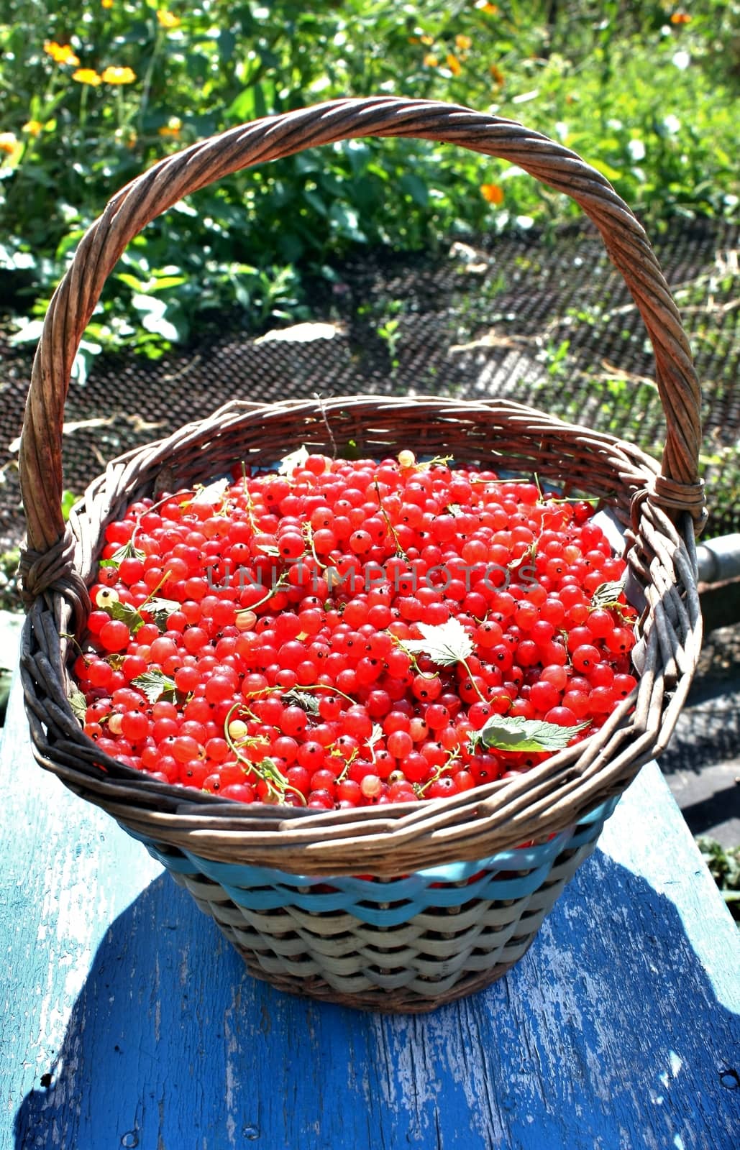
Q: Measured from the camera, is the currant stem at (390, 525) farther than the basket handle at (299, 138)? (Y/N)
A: Y
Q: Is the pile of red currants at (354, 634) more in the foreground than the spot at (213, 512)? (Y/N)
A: Y
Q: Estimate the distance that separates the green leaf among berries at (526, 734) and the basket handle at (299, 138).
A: 195 mm
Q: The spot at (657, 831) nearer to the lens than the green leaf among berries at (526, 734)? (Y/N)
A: N
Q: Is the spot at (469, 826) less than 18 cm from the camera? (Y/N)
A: N
